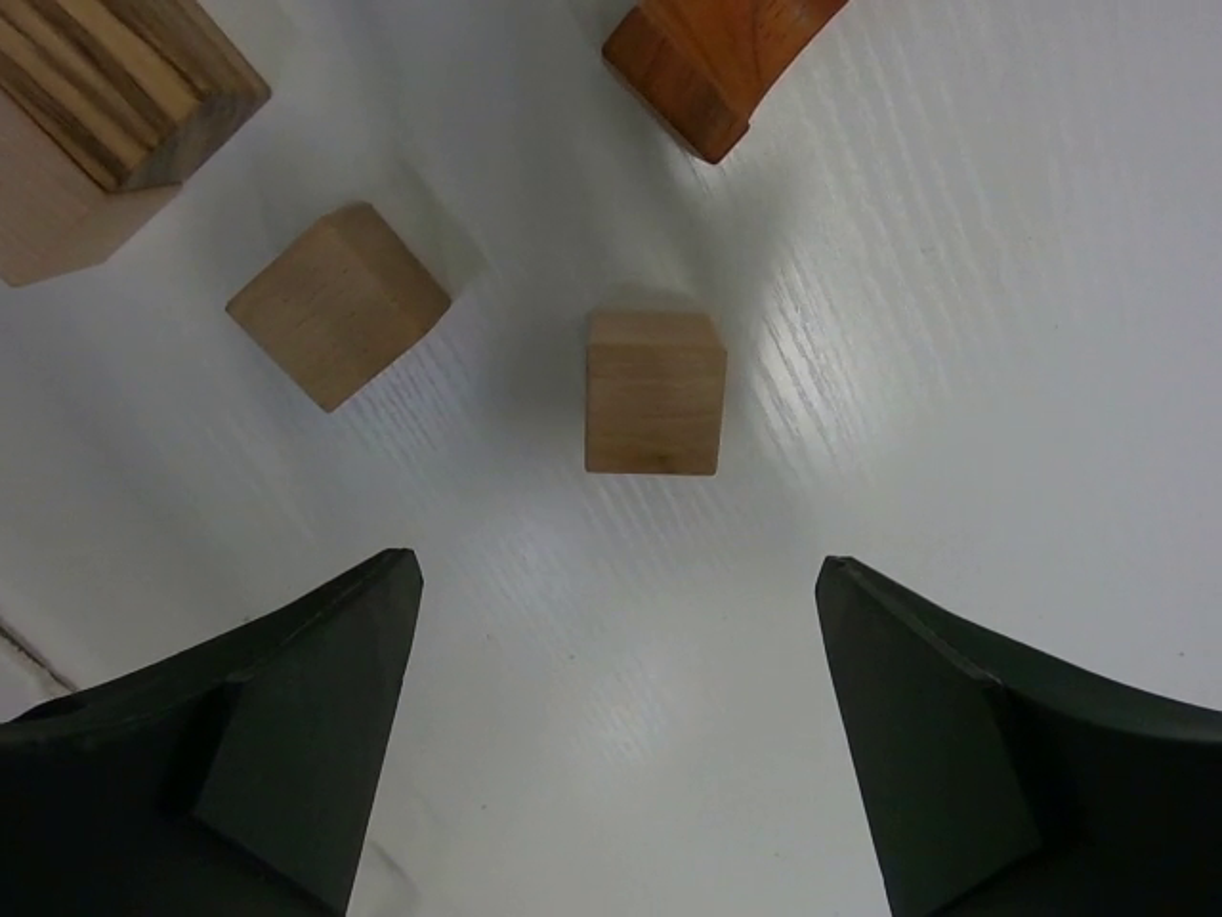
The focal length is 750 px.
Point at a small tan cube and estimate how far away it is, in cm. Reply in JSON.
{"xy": [655, 363], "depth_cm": 15.8}
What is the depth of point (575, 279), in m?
0.18
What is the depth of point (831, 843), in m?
0.26
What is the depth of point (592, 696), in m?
0.23
